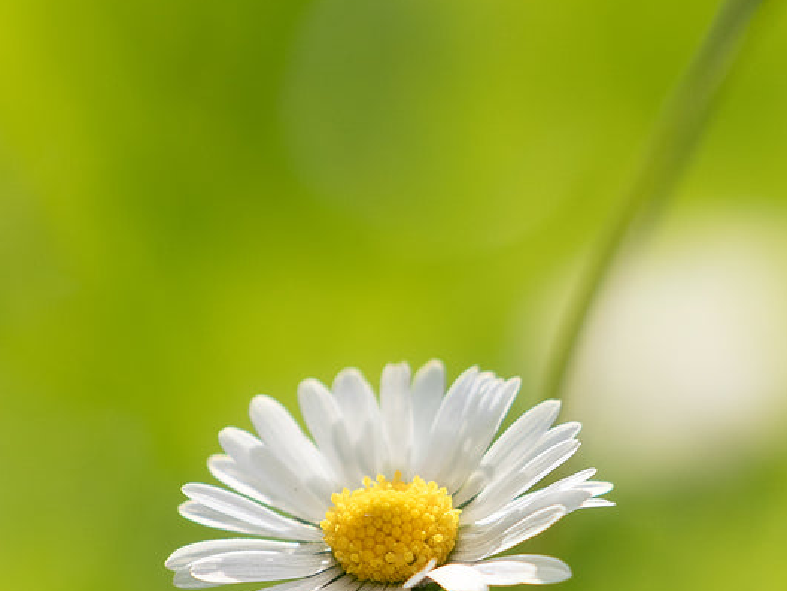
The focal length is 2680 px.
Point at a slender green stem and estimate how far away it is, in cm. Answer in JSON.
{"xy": [558, 375], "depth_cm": 16.5}
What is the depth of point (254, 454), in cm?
14.2
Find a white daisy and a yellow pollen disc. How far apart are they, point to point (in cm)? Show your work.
White daisy: at (380, 503), depth ~ 13.8 cm
Yellow pollen disc: at (389, 527), depth ~ 13.8 cm
Offset in the image plane ~ 0.1 cm
Depth offset = 13.8 - 13.8 = 0.0 cm
Straight-line distance = sqrt(offset in the image plane**2 + depth offset**2) = sqrt(0.1**2 + 0.0**2) = 0.1 cm
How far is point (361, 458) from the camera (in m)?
0.145
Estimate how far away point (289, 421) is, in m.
0.143
